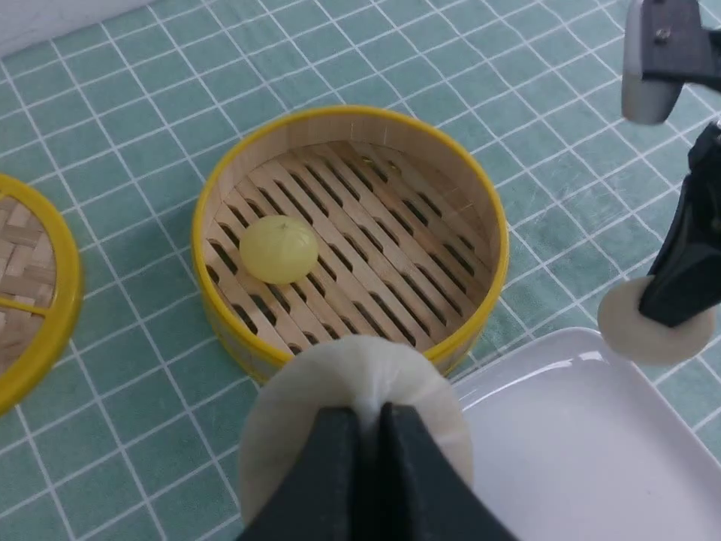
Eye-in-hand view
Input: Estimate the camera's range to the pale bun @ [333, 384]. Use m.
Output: 0.118 m
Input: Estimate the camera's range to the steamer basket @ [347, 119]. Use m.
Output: 0.539 m
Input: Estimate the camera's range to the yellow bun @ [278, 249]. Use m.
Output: 0.472 m
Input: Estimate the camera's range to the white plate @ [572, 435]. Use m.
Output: 0.480 m
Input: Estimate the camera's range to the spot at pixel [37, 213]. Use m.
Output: 0.523 m
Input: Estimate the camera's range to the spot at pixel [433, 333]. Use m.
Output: 0.489 m
